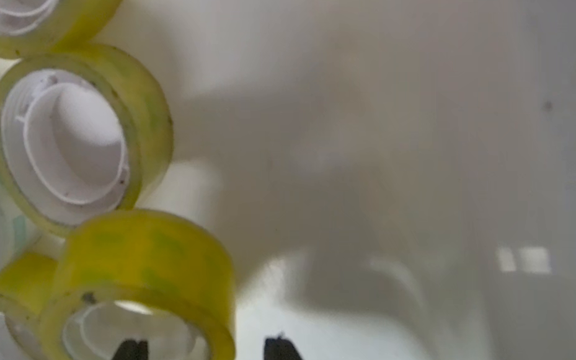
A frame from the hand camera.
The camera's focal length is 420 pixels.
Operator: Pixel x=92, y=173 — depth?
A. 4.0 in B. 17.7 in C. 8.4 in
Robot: A
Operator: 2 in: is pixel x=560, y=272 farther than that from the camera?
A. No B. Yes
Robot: B
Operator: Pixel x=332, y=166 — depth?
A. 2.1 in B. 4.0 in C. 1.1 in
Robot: B
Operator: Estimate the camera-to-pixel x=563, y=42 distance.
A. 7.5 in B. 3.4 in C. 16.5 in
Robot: B
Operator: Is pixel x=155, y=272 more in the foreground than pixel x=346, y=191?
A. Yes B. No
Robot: A
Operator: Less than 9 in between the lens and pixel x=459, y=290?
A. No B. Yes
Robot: B
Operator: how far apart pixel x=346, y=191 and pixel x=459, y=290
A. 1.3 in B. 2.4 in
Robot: A
